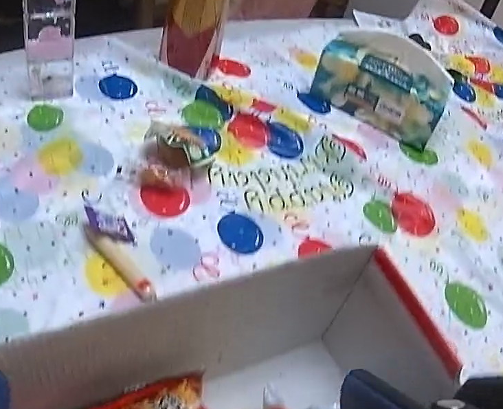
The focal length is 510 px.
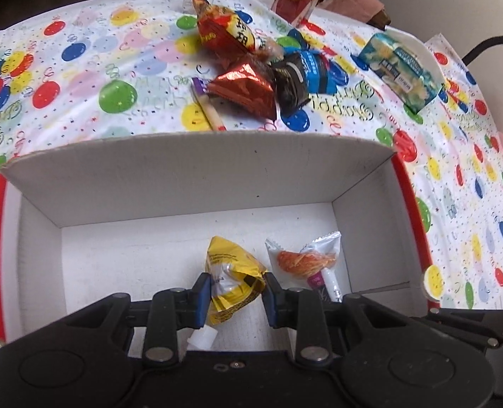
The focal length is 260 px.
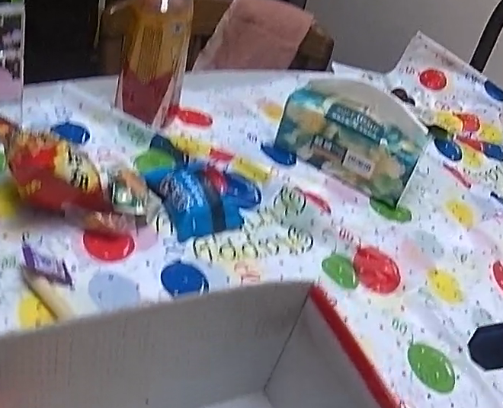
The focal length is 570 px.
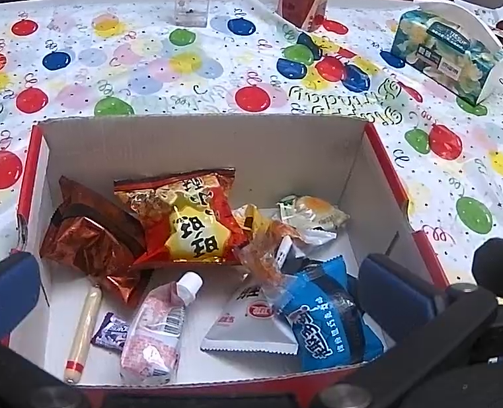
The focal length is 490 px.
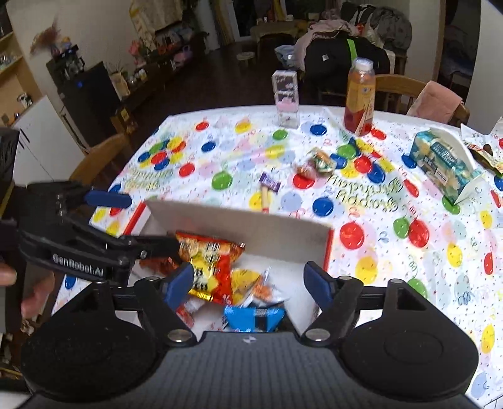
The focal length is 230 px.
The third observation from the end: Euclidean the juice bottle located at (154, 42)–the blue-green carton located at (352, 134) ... 229 mm
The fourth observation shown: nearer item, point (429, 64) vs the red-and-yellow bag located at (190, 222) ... The red-and-yellow bag located at (190, 222)
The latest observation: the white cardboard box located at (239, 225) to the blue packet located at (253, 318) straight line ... 125 mm
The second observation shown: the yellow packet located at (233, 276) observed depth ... 142 mm
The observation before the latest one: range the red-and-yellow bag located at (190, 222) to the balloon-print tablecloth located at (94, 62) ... 337 mm
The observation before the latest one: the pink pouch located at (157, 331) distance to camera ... 301 mm
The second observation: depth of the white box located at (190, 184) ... 180 mm
